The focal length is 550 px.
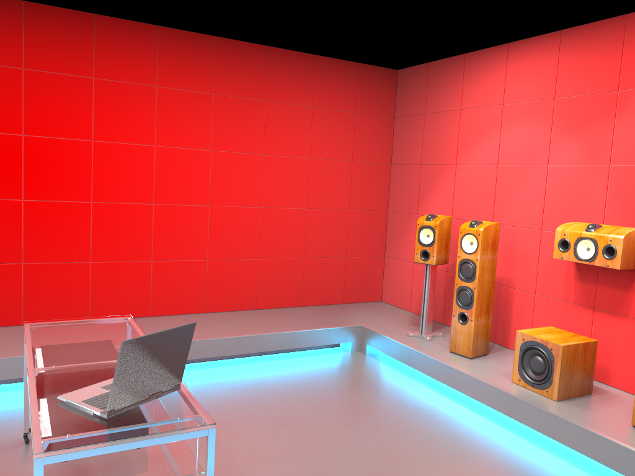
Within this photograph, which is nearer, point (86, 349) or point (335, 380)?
point (86, 349)

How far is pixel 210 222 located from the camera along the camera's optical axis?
16.5ft

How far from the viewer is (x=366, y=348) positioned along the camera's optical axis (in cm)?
494

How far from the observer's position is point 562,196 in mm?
4084

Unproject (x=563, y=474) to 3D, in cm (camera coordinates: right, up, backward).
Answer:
(135, -130, -303)

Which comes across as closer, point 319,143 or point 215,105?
point 215,105

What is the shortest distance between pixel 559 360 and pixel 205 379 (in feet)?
8.09

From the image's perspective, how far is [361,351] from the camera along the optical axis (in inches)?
197

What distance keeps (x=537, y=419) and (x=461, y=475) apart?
0.70 metres

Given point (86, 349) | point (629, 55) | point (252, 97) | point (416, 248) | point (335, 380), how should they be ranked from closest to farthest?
point (86, 349) → point (629, 55) → point (335, 380) → point (416, 248) → point (252, 97)

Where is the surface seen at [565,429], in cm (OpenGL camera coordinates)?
(142, -110, -316)

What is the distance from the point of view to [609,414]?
3265 mm

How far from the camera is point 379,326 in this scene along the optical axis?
4978 millimetres

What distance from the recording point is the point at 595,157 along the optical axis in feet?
12.6

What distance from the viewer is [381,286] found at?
19.8ft

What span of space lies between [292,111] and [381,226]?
5.20ft

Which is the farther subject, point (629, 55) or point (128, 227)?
point (128, 227)

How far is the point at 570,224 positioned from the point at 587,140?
0.62 m

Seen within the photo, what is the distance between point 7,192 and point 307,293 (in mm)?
2822

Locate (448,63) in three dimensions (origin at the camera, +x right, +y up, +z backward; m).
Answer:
(1.23, 1.63, -5.15)

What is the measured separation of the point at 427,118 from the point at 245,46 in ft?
6.13

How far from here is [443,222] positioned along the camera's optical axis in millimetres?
4565

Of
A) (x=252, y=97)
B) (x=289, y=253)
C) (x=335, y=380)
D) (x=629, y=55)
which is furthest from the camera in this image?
(x=289, y=253)
